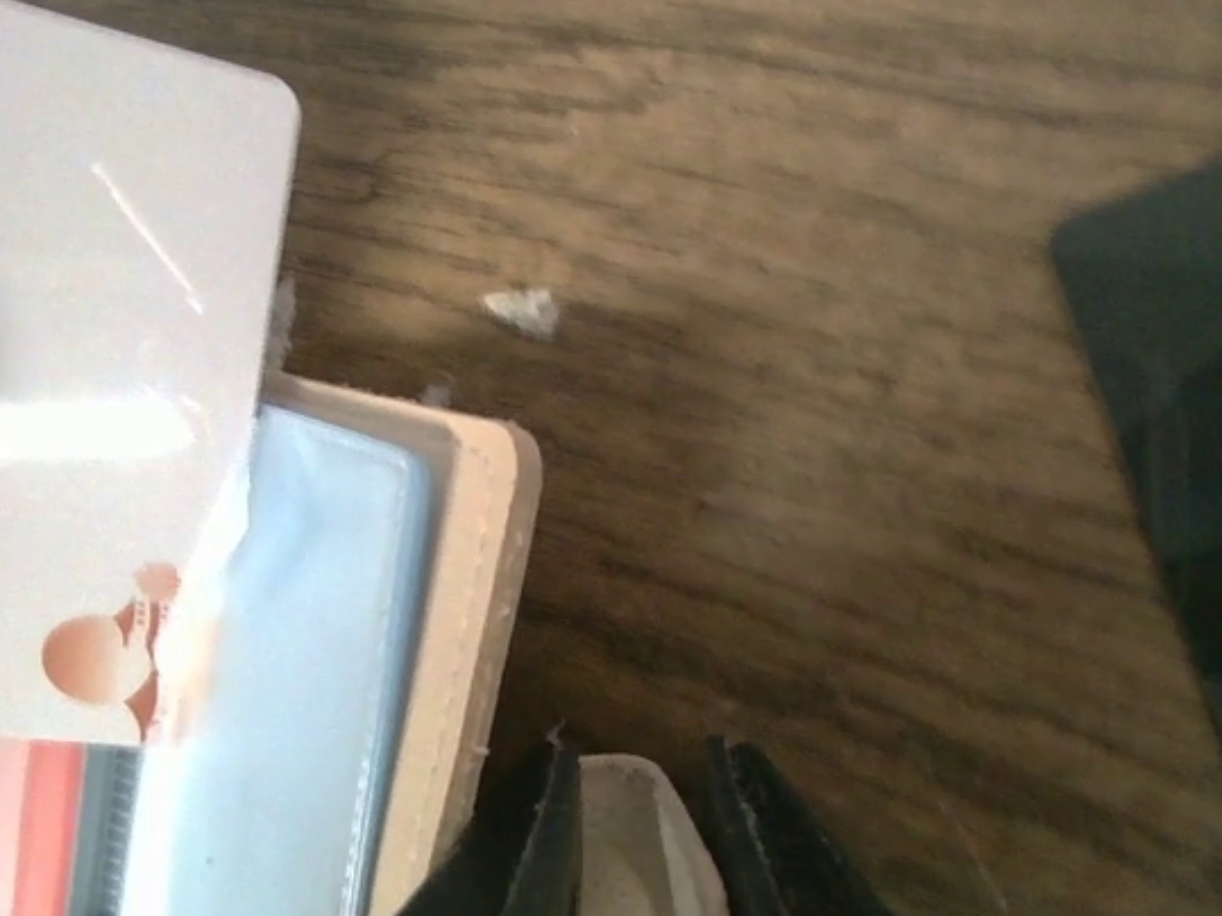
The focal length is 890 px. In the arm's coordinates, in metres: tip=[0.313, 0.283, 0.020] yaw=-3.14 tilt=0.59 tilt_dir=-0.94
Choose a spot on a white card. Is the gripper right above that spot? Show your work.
White card: pixel (87, 207)
Going straight down, the gripper lands at: (640, 797)
Offset right in the picture ≈ -0.051 m
Offset up in the picture ≈ 0.062 m
Picture right, in the arm's axes = (cos(yaw), sin(yaw)) = (cos(-3.14), sin(-3.14)) = (-1.000, -0.002)
Picture up, in the arm's axes = (-sin(yaw), cos(yaw)) = (0.002, -1.000)
Move = offset right × picture right + offset up × picture up = -0.051 × (-1.000, -0.002) + 0.062 × (0.002, -1.000) = (0.051, -0.062) m
Goal = tip + move = (0.313, 0.283) + (0.051, -0.062) = (0.364, 0.221) m
Distance to move = √(0.051² + (-0.062)²) = 0.080 m
Lined up (within 0.02 m)? 0.080 ≥ 0.02, so no
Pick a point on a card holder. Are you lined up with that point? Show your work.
Card holder: pixel (472, 590)
Going straight down, the gripper lands at: (640, 797)
Offset right in the picture ≈ -0.011 m
Offset up in the picture ≈ 0.023 m
Picture right, in the arm's axes = (cos(yaw), sin(yaw)) = (cos(-3.14), sin(-3.14)) = (-1.000, -0.002)
Picture up, in the arm's axes = (-sin(yaw), cos(yaw)) = (0.002, -1.000)
Move = offset right × picture right + offset up × picture up = -0.011 × (-1.000, -0.002) + 0.023 × (0.002, -1.000) = (0.011, -0.023) m
Goal = tip + move = (0.313, 0.283) + (0.011, -0.023) = (0.324, 0.260) m
Distance to move = √(0.011² + (-0.023)²) = 0.025 m
Lined up (within 0.02 m)? 0.025 ≥ 0.02, so no
